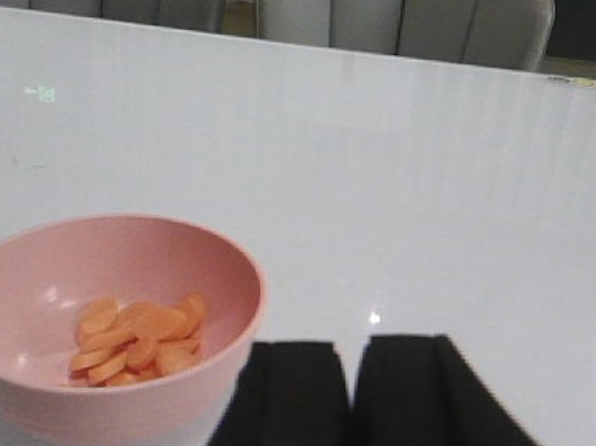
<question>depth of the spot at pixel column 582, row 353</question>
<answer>About 430 millimetres</answer>
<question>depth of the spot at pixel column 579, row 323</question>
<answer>About 456 millimetres</answer>
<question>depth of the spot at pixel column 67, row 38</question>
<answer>About 840 millimetres</answer>
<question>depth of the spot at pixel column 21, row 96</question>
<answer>About 684 millimetres</answer>
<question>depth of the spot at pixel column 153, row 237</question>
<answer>About 408 millimetres</answer>
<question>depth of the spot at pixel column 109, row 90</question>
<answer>About 717 millimetres</answer>
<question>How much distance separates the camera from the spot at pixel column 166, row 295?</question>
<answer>About 409 millimetres</answer>
